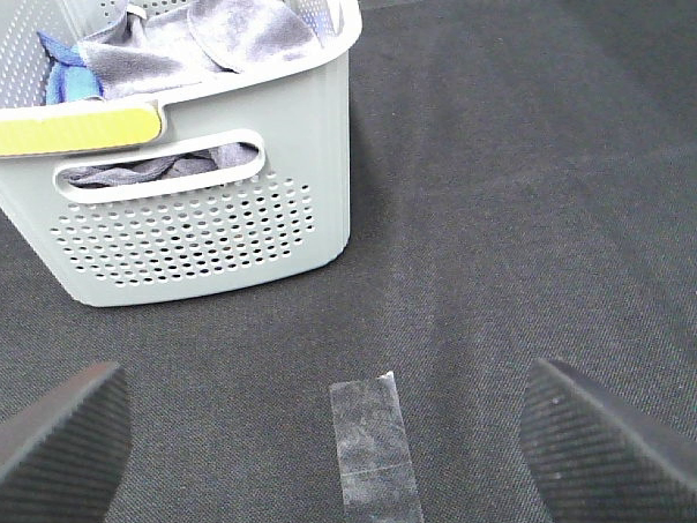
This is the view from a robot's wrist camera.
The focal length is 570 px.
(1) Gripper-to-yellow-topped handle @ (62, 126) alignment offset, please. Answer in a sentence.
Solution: The move is 13.5 centimetres to the left and 2.7 centimetres up.
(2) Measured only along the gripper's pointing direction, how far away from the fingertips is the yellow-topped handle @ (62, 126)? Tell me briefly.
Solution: Roughly 20.6 centimetres.
